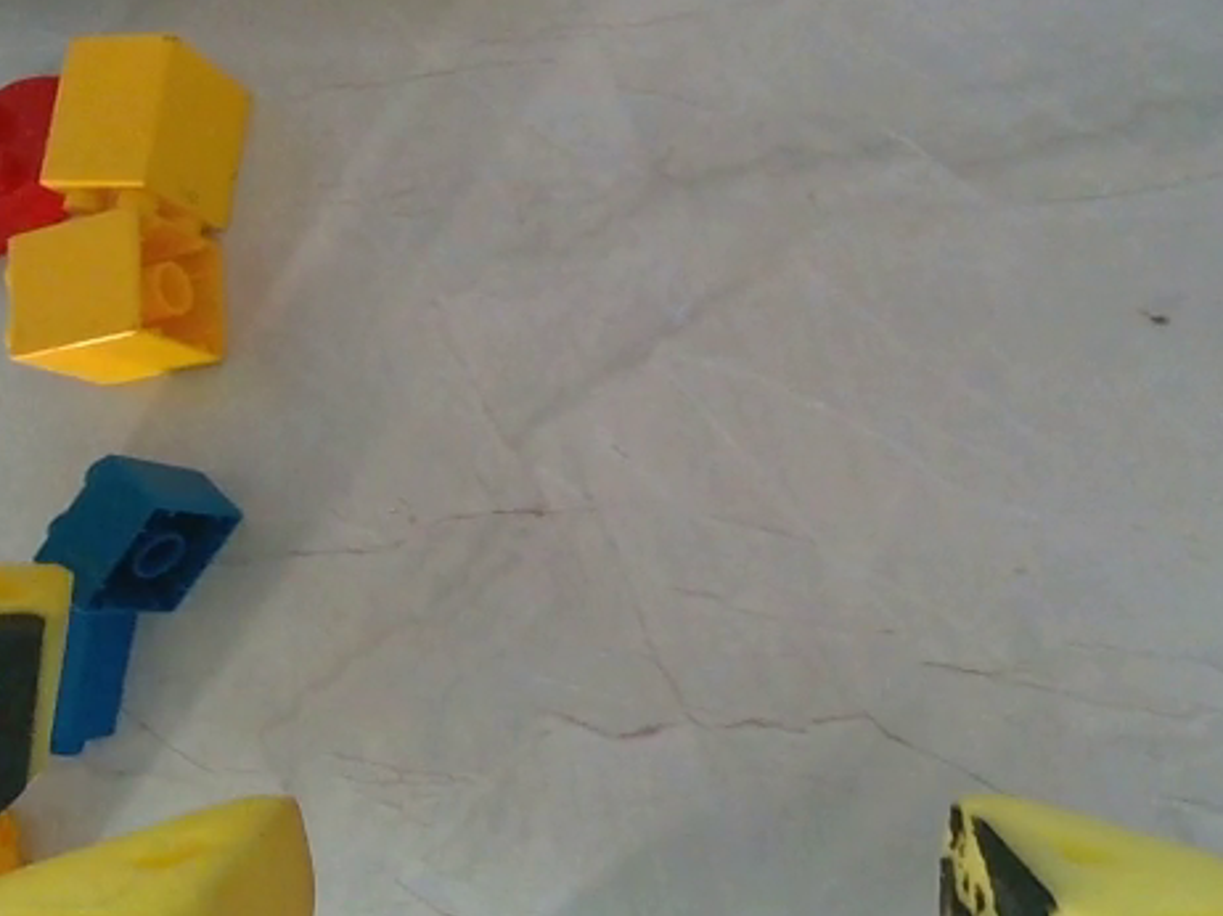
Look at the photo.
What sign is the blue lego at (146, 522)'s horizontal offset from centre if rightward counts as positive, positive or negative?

negative

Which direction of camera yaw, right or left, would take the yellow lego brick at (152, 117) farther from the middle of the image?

right

